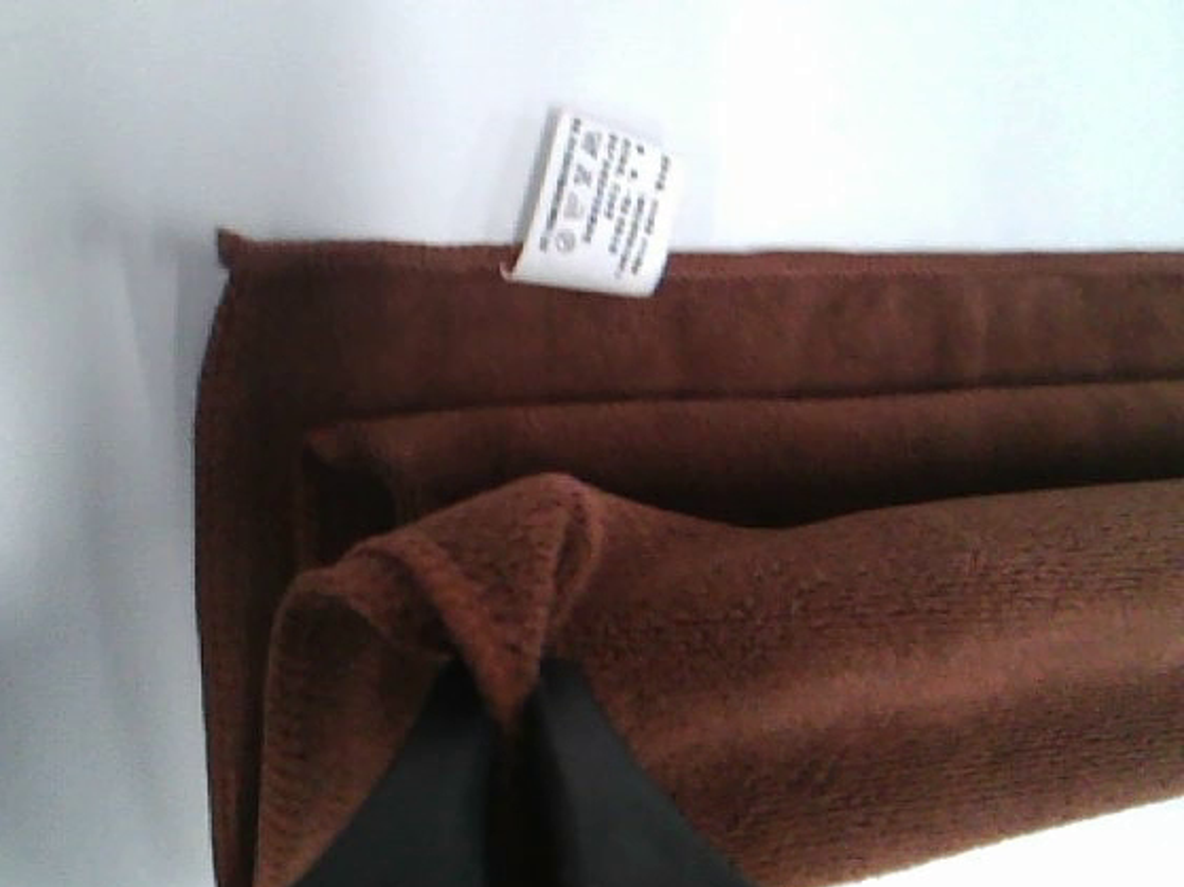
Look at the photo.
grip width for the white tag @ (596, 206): 0.029 m
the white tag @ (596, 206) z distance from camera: 0.204 m
